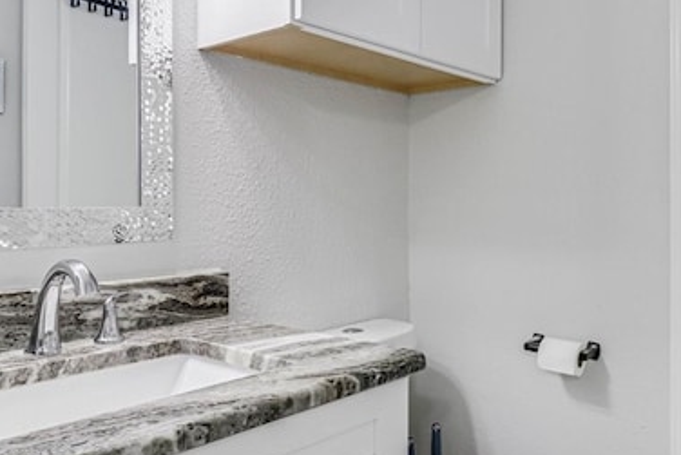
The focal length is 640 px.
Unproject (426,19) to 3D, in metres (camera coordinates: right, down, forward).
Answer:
(0.20, -0.48, 1.45)

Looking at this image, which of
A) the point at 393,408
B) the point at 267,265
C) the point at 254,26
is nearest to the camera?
the point at 393,408

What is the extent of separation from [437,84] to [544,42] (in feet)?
1.00

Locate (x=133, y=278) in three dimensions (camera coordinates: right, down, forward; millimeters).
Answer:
(-394, 98, 1278)

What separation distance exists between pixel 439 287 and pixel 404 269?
0.12m

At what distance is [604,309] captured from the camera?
4.98 feet

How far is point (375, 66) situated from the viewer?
61.0 inches

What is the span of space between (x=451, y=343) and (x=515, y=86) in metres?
0.74

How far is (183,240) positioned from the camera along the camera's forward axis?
1.36 metres

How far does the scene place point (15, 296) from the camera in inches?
43.6

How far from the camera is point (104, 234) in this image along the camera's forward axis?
124 centimetres

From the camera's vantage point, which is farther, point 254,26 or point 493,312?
point 493,312

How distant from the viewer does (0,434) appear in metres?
0.94

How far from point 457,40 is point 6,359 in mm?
1157

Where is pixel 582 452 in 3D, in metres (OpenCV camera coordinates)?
(0.61, 0.57, 1.56)

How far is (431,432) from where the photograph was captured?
1845 mm

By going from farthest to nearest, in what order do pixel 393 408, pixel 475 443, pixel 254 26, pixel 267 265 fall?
pixel 475 443 → pixel 267 265 → pixel 254 26 → pixel 393 408

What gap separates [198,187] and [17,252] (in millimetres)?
368

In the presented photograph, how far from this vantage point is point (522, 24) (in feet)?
5.43

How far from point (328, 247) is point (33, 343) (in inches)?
30.0

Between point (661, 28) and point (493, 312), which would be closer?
point (661, 28)

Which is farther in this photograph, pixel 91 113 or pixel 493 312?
pixel 493 312

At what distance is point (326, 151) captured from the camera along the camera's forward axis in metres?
1.64
